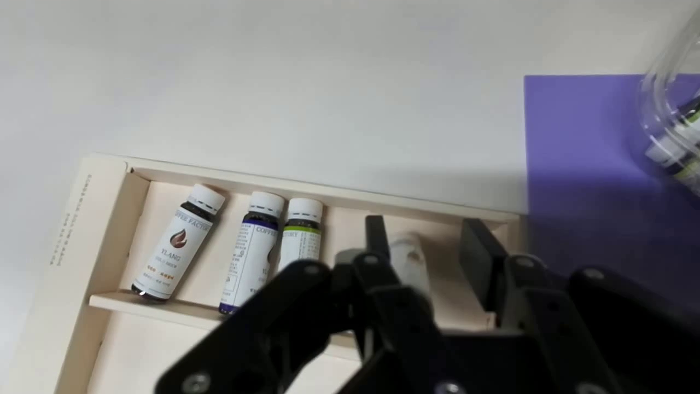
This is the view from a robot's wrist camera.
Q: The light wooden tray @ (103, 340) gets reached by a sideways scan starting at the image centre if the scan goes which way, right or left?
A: left
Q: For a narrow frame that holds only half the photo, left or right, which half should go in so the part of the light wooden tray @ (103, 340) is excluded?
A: right
